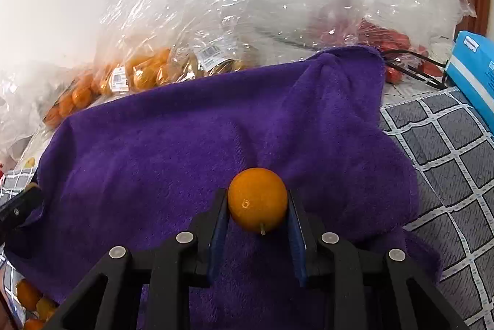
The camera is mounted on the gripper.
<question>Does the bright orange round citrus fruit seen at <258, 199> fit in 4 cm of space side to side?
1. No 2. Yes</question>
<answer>2.</answer>
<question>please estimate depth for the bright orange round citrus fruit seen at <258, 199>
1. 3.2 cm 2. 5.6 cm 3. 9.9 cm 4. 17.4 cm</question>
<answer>3.</answer>
